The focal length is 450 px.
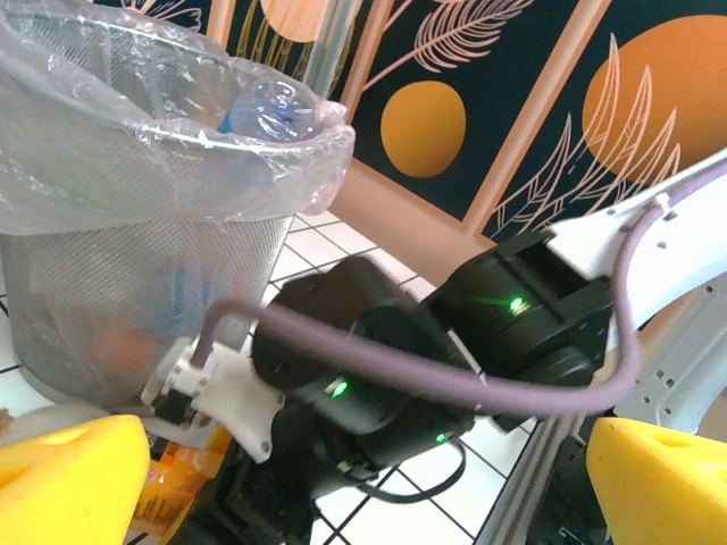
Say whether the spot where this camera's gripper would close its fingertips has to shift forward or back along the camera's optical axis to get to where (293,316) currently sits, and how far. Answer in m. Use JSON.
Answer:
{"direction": "forward", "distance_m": 0.102}

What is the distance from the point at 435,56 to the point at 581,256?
2.279ft

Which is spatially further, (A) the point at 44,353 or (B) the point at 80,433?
(A) the point at 44,353

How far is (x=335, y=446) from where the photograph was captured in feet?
0.785

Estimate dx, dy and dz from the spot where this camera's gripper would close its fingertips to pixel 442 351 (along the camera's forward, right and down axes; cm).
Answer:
(10.7, 3.5, 0.0)

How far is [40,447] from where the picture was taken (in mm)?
75

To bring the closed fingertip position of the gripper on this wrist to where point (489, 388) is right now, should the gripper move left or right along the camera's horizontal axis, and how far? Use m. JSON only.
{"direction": "right", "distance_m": 0.037}

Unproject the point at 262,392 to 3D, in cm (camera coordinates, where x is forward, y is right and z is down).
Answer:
(26.4, -5.8, 6.9)

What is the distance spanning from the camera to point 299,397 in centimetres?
18.1

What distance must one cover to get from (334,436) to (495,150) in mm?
676

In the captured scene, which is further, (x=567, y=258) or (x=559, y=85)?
(x=559, y=85)

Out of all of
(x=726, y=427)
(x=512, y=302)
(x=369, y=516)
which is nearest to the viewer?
(x=512, y=302)

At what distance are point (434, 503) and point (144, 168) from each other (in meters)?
0.398

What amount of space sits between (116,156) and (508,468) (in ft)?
1.658

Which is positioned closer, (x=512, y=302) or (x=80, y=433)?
(x=80, y=433)

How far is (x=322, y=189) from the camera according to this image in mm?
353

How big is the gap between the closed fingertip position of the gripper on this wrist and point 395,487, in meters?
0.393

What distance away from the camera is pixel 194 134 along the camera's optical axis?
25.4 centimetres

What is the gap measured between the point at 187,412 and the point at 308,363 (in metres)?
0.100

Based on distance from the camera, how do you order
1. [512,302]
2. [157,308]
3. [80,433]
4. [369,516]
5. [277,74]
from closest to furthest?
[80,433] → [512,302] → [157,308] → [369,516] → [277,74]

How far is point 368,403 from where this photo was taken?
0.193 meters

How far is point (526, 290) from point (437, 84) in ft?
2.267

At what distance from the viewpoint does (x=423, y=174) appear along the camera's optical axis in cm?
87.5

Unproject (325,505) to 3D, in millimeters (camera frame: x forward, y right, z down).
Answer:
(401, -32, 207)

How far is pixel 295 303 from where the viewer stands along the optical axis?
7.84 inches

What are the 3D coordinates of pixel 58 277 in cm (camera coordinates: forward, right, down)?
(31.5, -21.4, 0.2)

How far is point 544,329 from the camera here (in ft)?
0.691
